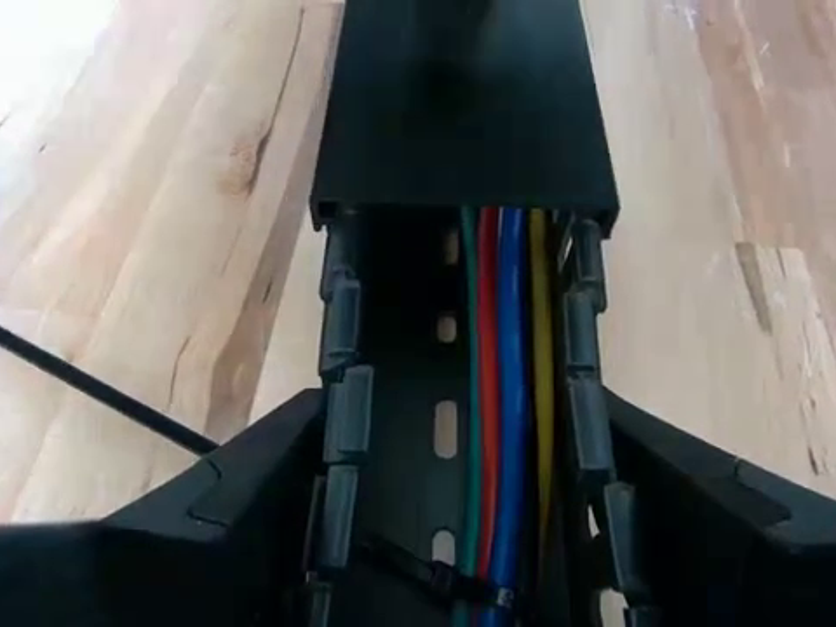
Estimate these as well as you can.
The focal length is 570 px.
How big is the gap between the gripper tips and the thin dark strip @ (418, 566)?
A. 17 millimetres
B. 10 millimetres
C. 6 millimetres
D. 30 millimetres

D. 30 millimetres

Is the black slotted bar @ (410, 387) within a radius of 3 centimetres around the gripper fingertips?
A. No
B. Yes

B. Yes

